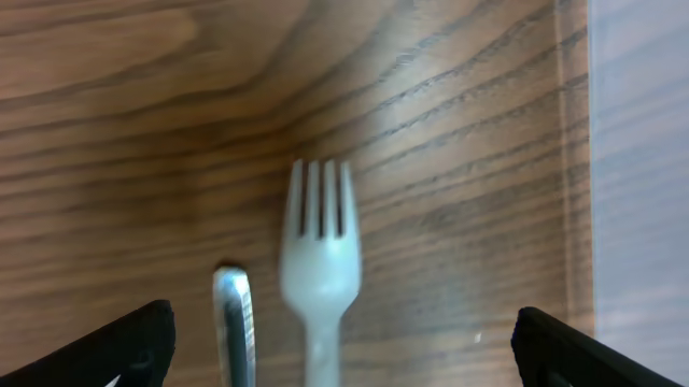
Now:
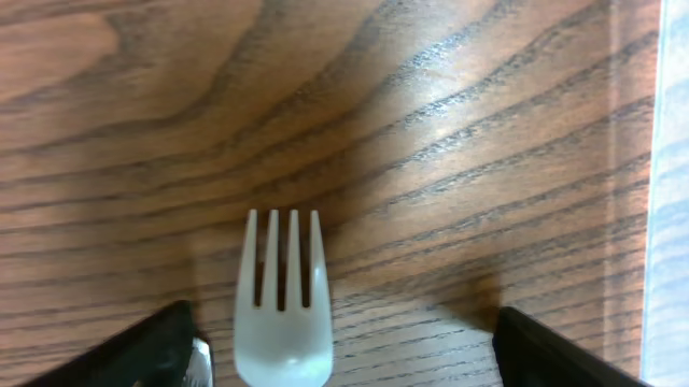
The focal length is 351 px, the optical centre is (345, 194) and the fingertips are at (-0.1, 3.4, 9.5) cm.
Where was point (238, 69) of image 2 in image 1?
[288, 51]
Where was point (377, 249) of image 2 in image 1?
[391, 192]
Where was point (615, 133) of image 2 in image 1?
[569, 99]
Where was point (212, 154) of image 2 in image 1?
[265, 117]
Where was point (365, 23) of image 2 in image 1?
[385, 17]
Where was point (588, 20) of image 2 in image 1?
[545, 16]
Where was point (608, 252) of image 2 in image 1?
[566, 192]
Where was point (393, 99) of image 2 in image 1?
[405, 73]
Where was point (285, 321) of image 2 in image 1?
[324, 249]
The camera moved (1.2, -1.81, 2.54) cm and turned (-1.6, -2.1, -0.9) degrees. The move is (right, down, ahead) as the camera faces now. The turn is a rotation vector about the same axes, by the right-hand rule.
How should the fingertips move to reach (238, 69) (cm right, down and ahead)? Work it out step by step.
Match in image 1: (288, 51)
Lens distortion: small
Without the rotation = (288, 51) rotated by (1.6, 2.1, 0.9) degrees = (303, 39)
Disparity in x = 303 - 238 = 65 px
Pixels from centre = 303 - 345 = -42 px
Depth = (focal length * move right - pixels from centre * move ahead) / disparity = (351 * 1.2 - (-42) * 2.54) / 65 = (421.2 - (-106.68)) / 65 = 527.88 / 65 = 8.1 cm
Right of the camera = (x - centre x) * depth / focal length = (238 - 345) * 8.1 / 351 = -2.5 cm
Down from the camera = (y - centre y) * depth / focal length = (69 - 194) * 8.1 / 351 = -2.9 cm
Offset = (right, down, depth) - fingertips = (-2.5, -2.9, 8.1) - (-0.1, 3.4, 9.5) = (-2.4, -6.3, -1.4) cm
Between the fingers? no
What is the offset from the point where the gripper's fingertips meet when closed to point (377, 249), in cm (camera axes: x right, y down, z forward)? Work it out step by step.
Match in image 1: (391, 192)
Lens distortion: small
Without the rotation = (391, 192) rotated by (1.6, 2.1, 0.9) degrees = (404, 183)
Disparity in y = 183 - 249 = -66 px
Pixels from centre = 183 - 194 = -11 px
Depth = (focal length * move down - pixels from centre * move ahead) / disparity = (351 * (-1.81) - (-11) * 2.54) / (-66) = (-635.31 - (-27.94)) / (-66) = -607.37 / (-66) = 9.2 cm
Right of the camera = (x - centre x) * depth / focal length = (377 - 345) * 9.2 / 351 = 0.8 cm
Down from the camera = (y - centre y) * depth / focal length = (249 - 194) * 9.2 / 351 = 1.4 cm
Offset = (right, down, depth) - fingertips = (0.8, 1.4, 9.2) - (-0.1, 3.4, 9.5) = (0.9, -2.0, -0.3) cm
Between the fingers? no
